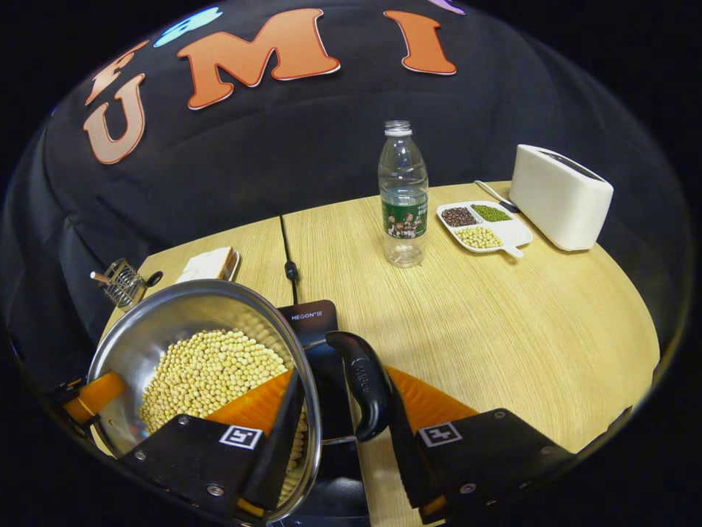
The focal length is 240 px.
(1) What is the distance between the camera and pixel (313,189)?
Solution: 553 mm
(2) Distance of pixel (517,332) from the lens?
Solution: 220 mm
(3) Give me the depth of pixel (175,340).
Solution: 196 mm
